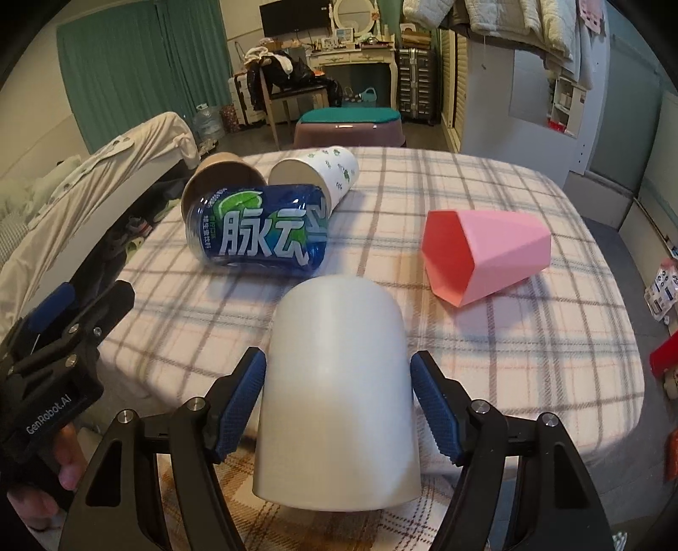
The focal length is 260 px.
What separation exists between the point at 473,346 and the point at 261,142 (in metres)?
2.333

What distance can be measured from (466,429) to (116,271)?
5.495ft

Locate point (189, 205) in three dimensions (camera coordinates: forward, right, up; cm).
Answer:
(20.5, -13.8, 7.3)

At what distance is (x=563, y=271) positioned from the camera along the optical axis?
7.09 inches

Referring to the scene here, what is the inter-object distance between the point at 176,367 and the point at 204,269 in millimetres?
104

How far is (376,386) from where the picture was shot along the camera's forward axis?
0.265ft

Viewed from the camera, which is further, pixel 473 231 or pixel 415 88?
pixel 415 88

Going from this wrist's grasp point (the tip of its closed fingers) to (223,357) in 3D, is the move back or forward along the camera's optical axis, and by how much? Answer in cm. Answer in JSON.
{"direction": "forward", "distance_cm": 4.3}

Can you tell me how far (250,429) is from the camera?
0.138 meters

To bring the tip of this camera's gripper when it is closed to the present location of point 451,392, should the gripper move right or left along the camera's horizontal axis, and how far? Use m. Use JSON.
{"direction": "right", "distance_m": 0.036}

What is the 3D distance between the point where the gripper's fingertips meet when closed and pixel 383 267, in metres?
0.101

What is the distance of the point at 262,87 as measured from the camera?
52.20 inches

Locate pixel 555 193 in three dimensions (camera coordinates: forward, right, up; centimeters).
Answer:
(26.3, 31.4, 13.3)

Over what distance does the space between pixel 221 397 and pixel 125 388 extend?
0.183 metres

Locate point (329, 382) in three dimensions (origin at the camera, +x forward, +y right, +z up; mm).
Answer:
(79, -3, -31)

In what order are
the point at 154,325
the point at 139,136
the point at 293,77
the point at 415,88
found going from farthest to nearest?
the point at 415,88 → the point at 293,77 → the point at 139,136 → the point at 154,325

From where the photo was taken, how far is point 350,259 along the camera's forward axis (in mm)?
219

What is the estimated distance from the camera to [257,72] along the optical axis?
1.235 m

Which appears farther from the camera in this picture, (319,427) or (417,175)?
(417,175)

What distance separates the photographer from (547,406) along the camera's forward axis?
0.381ft

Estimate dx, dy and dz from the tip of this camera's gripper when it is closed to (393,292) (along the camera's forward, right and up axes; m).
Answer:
(0.063, 0.040, 0.031)

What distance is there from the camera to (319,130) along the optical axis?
0.649m

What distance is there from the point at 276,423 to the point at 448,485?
10.9 centimetres

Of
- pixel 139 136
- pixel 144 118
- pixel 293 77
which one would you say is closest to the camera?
pixel 139 136

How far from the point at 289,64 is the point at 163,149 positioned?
98.1cm

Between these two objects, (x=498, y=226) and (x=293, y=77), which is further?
(x=293, y=77)

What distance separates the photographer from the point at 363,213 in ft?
0.846
